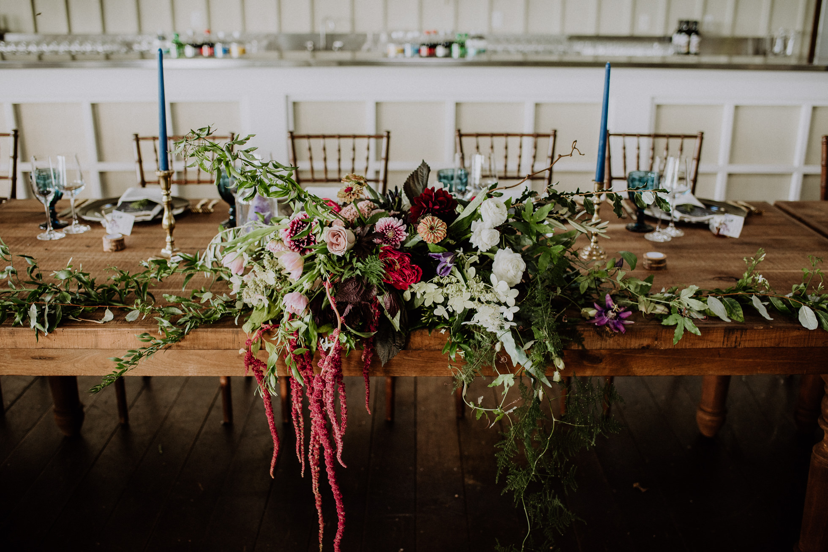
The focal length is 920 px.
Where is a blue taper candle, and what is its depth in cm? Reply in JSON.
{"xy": [162, 115], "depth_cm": 195.1}
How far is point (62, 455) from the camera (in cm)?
253.3
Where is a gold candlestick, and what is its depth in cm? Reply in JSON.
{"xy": [167, 212], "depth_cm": 213.4}
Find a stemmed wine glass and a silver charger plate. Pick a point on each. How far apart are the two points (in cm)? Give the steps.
Stemmed wine glass: at (658, 229), depth ≈ 243.2 cm
Silver charger plate: at (112, 204), depth ≈ 268.0 cm
Difference across the image ≈ 152.8 cm
Depth difference = 268.0 − 243.2 = 24.8 cm
Straight-line distance = √(difference across the image² + depth difference²) = √(152.8² + 24.8²) = 154.8 cm
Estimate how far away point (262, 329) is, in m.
1.77
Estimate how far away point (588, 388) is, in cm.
177.2
